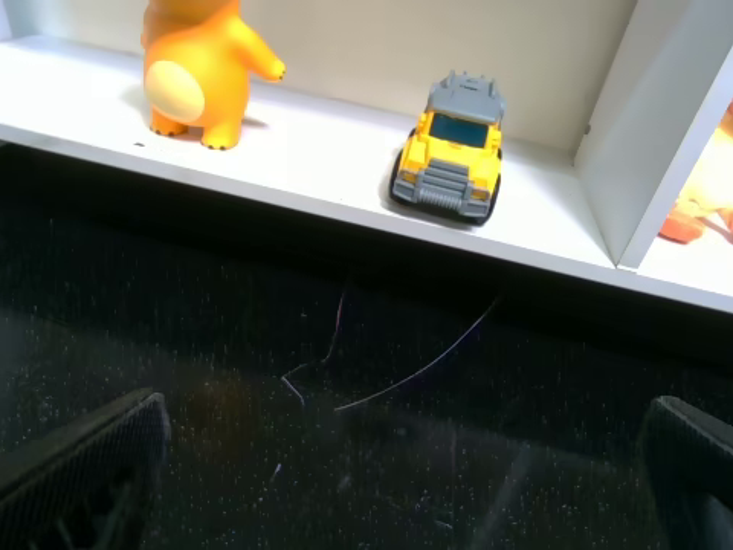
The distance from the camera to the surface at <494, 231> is 30 cm.
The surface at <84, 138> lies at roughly 32 cm from the camera.
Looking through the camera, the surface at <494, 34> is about 40 cm away.
